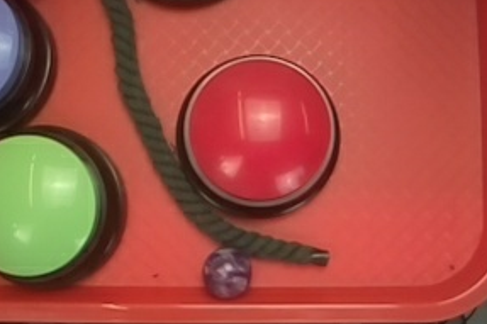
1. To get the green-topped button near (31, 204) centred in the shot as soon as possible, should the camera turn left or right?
left
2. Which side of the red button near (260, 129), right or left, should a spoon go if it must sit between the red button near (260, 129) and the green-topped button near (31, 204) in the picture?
left
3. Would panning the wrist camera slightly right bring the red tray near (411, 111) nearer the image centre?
yes
